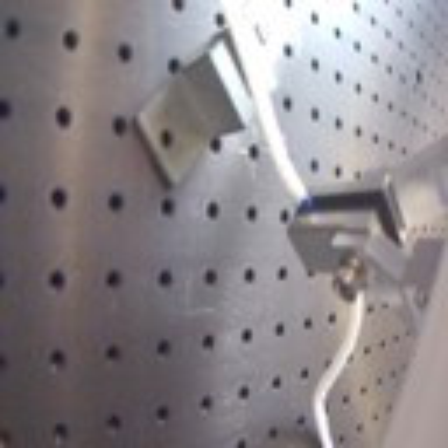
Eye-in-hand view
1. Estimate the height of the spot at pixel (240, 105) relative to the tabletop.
0.029 m
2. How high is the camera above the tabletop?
0.150 m
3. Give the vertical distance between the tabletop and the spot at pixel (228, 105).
0.025 m
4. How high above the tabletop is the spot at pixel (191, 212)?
0.000 m
